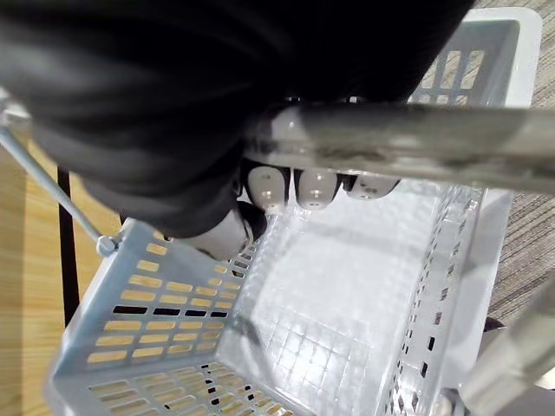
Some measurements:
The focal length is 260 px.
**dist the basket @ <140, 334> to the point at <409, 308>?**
Approximately 28.3 centimetres

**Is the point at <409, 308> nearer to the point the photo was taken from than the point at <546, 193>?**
No

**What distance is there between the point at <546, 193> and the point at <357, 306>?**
Approximately 29.1 centimetres

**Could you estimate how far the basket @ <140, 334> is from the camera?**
Approximately 25.7 centimetres

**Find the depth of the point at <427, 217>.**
Approximately 30.7 centimetres

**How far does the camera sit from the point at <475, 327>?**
Approximately 12.1 centimetres

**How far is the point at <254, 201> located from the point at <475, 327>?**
Approximately 11.8 centimetres

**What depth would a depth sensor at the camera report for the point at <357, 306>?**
Approximately 31.0 centimetres

